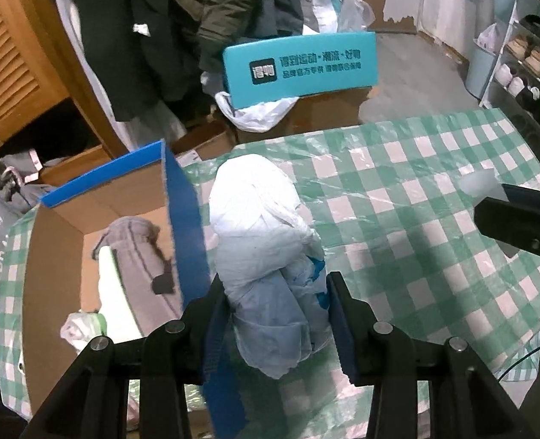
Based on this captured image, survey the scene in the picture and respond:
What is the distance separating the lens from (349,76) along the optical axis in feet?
1.65

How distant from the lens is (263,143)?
1.209 ft

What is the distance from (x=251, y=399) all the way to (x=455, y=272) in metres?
0.29

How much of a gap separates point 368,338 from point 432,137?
16.22 inches

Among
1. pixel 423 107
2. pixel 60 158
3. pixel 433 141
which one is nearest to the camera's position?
pixel 433 141

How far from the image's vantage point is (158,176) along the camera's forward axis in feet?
1.01

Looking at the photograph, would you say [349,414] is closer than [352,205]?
Yes

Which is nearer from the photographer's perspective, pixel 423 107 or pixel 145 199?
pixel 145 199

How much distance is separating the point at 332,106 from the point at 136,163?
48.4 cm

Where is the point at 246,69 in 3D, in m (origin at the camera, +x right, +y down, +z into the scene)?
(-0.048, -0.296, 0.457)

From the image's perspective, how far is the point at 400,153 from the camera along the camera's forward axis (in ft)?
1.17

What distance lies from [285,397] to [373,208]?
25.3 centimetres

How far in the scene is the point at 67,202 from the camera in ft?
0.95

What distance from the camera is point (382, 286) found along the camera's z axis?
0.915ft

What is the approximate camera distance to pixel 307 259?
0.10 meters

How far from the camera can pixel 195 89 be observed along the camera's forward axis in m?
0.57

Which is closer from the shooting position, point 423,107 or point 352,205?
point 352,205

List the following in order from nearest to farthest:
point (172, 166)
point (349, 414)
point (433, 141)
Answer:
point (349, 414), point (172, 166), point (433, 141)

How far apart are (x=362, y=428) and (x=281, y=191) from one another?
25.3 cm

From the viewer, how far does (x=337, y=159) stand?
1.182 feet

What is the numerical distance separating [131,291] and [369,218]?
0.30 m

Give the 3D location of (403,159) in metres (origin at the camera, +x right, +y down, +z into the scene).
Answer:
(0.203, -0.090, 0.355)

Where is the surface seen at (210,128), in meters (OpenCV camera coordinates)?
(-0.179, -0.271, 0.741)
